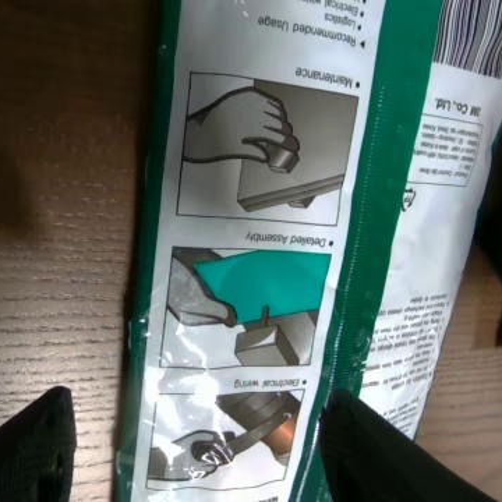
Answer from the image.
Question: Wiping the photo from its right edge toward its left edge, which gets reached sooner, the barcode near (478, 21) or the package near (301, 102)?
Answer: The barcode

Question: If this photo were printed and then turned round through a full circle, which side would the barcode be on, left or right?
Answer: Right

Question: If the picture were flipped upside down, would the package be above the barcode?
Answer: Yes

